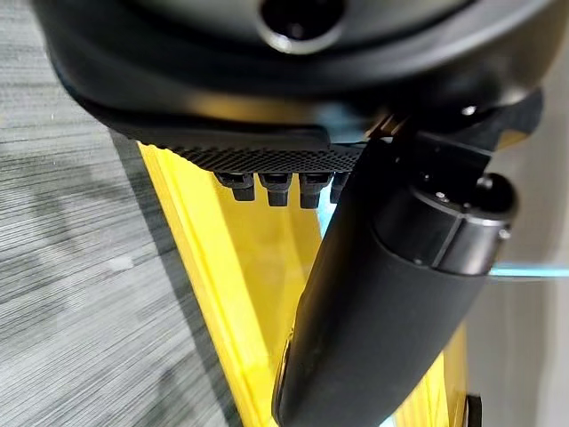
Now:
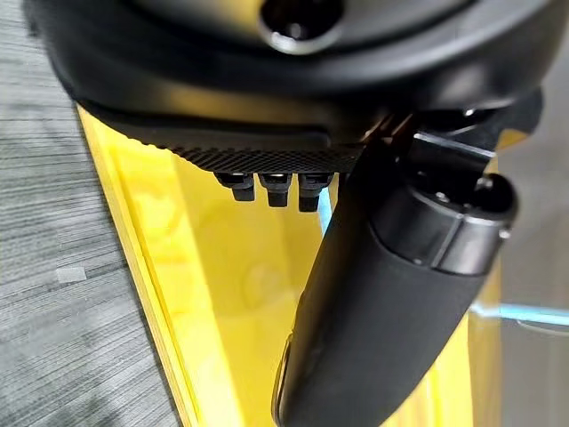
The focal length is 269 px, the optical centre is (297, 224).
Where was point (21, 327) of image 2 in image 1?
[88, 309]
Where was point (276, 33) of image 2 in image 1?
on the gripper
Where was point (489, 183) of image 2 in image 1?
on the gripper
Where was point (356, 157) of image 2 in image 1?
on the gripper
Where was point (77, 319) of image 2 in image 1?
[129, 299]
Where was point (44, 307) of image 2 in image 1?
[104, 291]
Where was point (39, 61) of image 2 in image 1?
hidden
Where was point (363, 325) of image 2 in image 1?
on the gripper
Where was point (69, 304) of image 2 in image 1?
[122, 287]
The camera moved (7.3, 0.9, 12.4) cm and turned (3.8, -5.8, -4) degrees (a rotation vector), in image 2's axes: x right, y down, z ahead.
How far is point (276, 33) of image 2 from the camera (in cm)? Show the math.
Same point in image 1: it moves with the camera, so can't triangulate
Depth by eye ≈ 4.2 cm
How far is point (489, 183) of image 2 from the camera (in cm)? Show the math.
Same point in image 1: it moves with the camera, so can't triangulate
Depth by eye ≈ 6.1 cm
